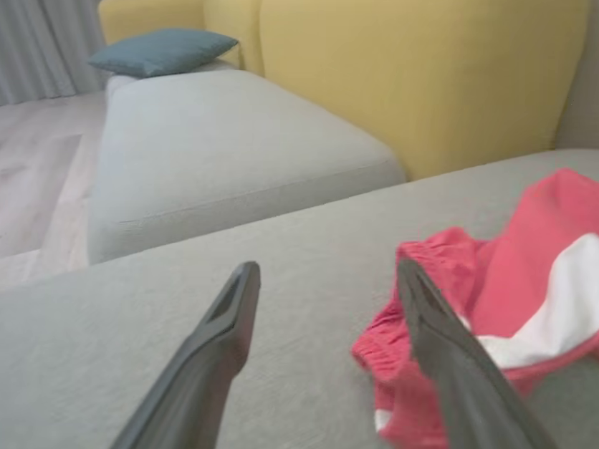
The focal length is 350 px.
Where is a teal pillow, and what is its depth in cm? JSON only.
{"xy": [165, 52], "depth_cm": 137.3}
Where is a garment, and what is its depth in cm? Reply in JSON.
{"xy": [559, 292], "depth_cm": 16.4}
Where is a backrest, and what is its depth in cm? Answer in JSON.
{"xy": [432, 52], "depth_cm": 58.6}
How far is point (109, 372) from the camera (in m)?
0.24
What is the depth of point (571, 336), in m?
0.15
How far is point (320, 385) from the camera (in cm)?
22.0
